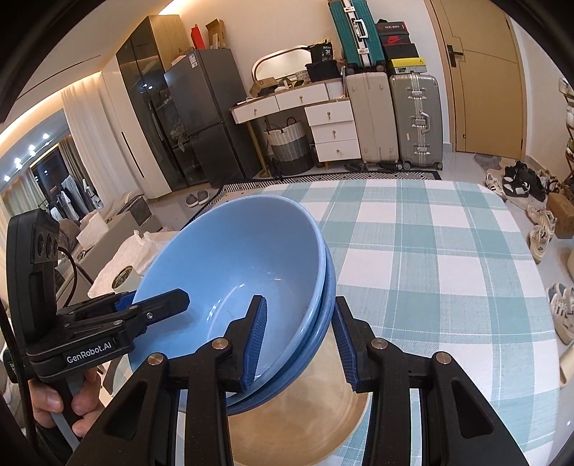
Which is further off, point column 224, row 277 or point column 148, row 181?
Point column 148, row 181.

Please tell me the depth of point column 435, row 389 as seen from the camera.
Approximately 54 millimeters.

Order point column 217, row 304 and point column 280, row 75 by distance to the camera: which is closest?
Point column 217, row 304.

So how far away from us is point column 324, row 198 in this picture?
Approximately 591 millimeters.

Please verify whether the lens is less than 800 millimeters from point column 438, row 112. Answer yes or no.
No.

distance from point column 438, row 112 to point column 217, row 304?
Approximately 2076 millimeters.

